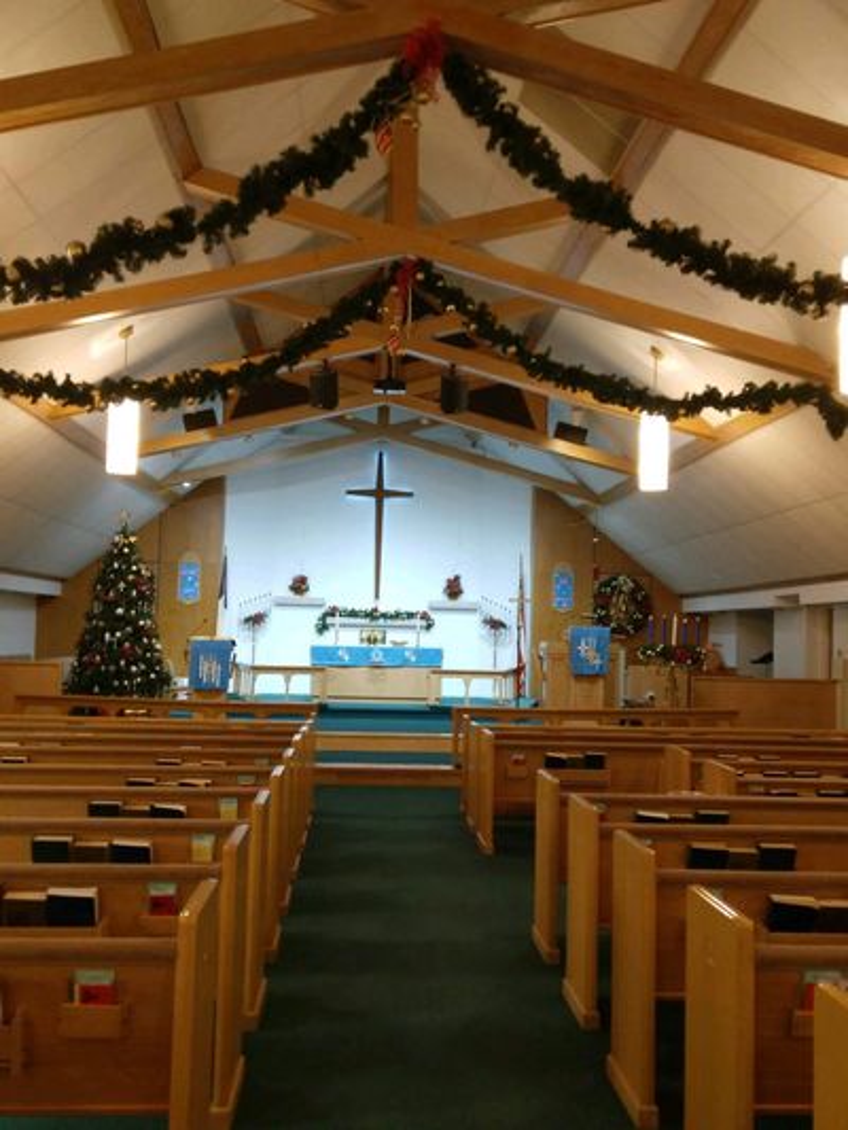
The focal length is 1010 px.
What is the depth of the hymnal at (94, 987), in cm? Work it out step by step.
Opposite edges: (72, 987), (116, 987)
Physical size ~ 8.8 cm
Size in pixels = 116 - 72 = 44 px
Distance = focal length * physical size / size in pixels = 1010 * 8.8 / 44 = 202.0 cm
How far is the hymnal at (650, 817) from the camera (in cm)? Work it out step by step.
Opposite edges: (634, 816), (671, 817)
Physical size ~ 12.8 cm
Size in pixels = sqrt((671 - 634)**2 + (817 - 816)**2) = 37 px
Distance = focal length * physical size / size in pixels = 1010 * 12.8 / 37 = 349.4 cm
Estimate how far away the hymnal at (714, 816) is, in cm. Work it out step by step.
Opposite edges: (694, 816), (729, 817)
Physical size ~ 12.8 cm
Size in pixels = sqrt((729 - 694)**2 + (817 - 816)**2) = 35 px
Distance = focal length * physical size / size in pixels = 1010 * 12.8 / 35 = 369.4 cm
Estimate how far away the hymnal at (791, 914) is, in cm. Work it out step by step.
Opposite edges: (765, 914), (818, 914)
Physical size ~ 13.2 cm
Size in pixels = 818 - 765 = 53 px
Distance = focal length * physical size / size in pixels = 1010 * 13.2 / 53 = 251.5 cm
